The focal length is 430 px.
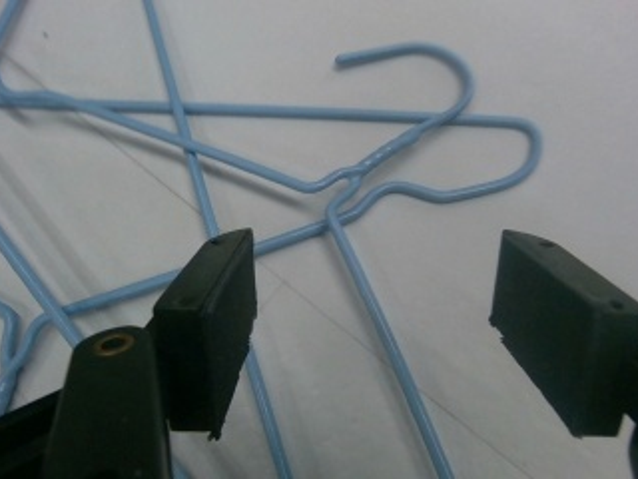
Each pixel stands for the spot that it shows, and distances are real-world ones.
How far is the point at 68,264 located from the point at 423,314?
0.142 metres

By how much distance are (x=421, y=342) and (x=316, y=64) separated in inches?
5.40

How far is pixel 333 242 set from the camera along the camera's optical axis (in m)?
0.175

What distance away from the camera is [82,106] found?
204mm

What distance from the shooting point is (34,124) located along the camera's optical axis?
0.205m

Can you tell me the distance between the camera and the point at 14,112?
0.208 m

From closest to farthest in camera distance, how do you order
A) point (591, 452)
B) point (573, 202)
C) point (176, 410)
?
point (176, 410)
point (591, 452)
point (573, 202)

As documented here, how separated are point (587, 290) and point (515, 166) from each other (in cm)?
12.4

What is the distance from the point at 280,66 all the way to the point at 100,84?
0.284 ft

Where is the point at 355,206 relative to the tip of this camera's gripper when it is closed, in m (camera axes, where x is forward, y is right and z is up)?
(0.065, 0.002, 0.020)

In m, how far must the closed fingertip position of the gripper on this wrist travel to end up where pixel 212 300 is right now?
0.050

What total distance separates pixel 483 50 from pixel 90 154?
0.189m

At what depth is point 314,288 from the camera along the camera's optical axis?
0.168 metres

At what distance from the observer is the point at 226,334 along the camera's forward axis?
0.079m

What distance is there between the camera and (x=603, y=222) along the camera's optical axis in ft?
0.556

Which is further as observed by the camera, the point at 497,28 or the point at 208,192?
the point at 497,28

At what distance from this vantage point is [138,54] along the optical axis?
216 mm

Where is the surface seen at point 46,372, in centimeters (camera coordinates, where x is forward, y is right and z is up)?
(16.2, -10.0, -4.9)

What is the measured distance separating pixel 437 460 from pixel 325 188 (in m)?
0.110

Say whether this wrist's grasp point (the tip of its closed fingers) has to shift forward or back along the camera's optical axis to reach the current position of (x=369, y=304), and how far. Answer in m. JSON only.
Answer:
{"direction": "forward", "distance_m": 0.051}

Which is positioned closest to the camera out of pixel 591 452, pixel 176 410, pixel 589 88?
pixel 176 410

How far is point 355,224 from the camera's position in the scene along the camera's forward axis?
0.580 feet

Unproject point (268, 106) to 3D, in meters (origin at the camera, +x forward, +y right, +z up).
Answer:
(0.199, -0.023, 0.060)

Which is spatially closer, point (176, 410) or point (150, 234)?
point (176, 410)

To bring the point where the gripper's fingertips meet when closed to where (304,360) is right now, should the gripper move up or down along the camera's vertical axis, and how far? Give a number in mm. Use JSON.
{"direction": "down", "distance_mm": 37}

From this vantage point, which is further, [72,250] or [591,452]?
[72,250]

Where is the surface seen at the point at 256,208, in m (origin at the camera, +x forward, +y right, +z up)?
(0.182, -0.026, 0.013)
